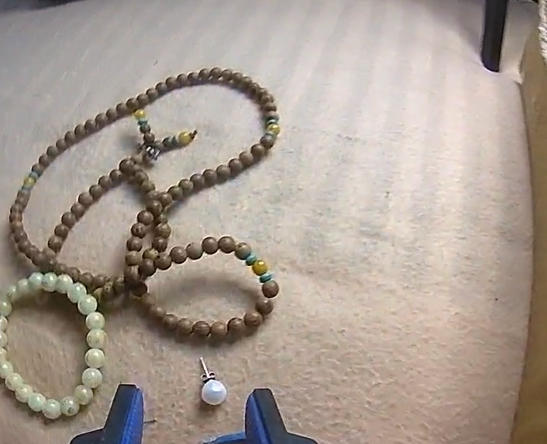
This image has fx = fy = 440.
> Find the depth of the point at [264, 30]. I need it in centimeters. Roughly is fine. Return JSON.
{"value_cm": 27}
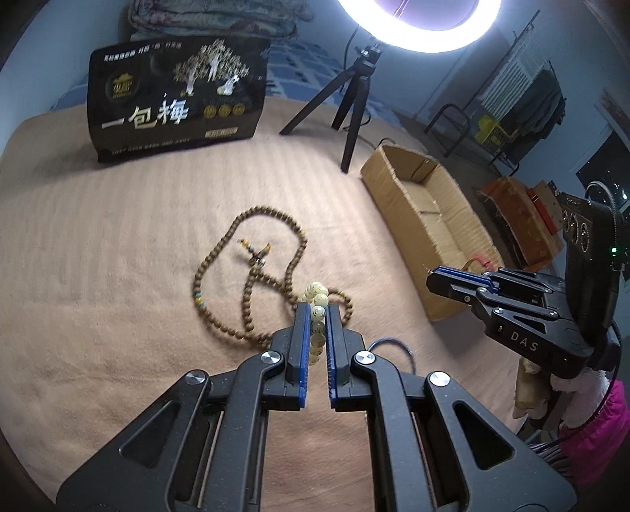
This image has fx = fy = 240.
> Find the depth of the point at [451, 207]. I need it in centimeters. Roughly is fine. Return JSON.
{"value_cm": 39}
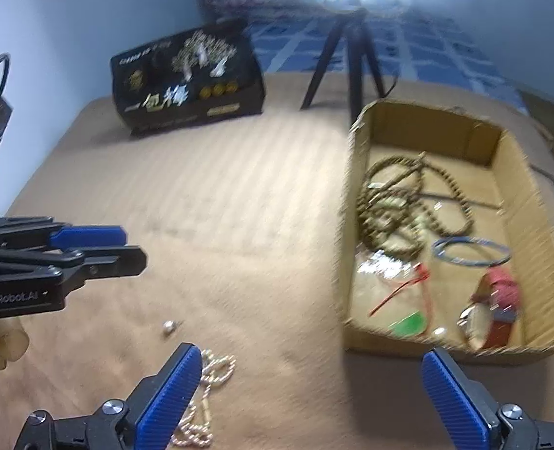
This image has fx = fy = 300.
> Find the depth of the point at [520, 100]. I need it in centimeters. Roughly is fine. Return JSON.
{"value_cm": 45}
